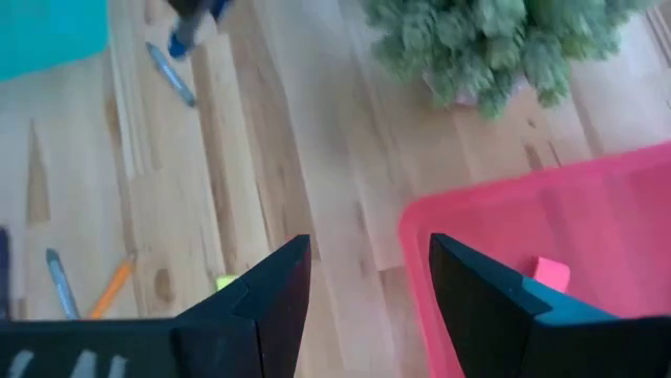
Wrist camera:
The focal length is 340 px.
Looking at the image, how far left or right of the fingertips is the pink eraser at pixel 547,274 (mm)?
Right by 140 mm

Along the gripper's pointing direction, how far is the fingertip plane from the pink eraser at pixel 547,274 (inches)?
4.5 in

